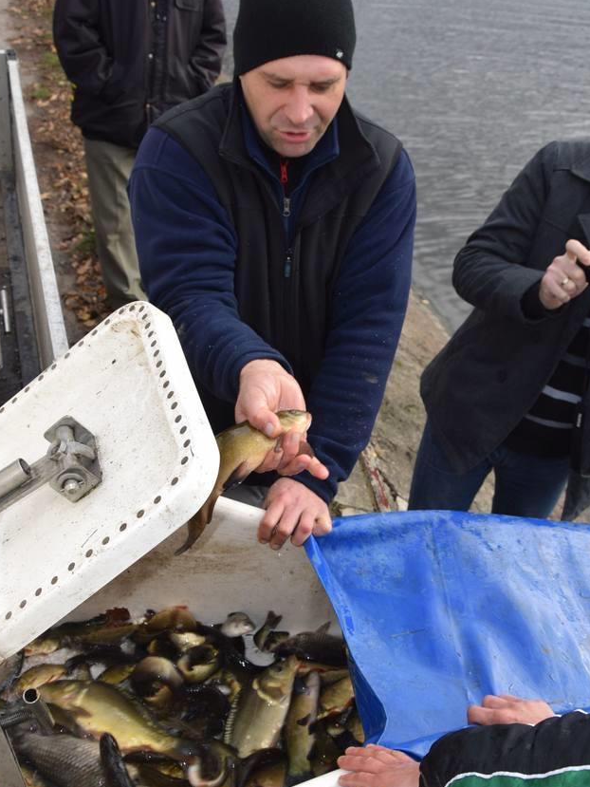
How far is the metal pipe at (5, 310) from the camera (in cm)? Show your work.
Edge pixels: (2, 287), (7, 334)
True size ≈ 26.5 cm
Size in the image = sqrt((7 - 2)^2 + (334 - 287)^2) = 47 px
Focal length ≈ 800 px
Distance = focal length * true size / size in the image = 800 * 26.5 / 47 = 451.1 cm
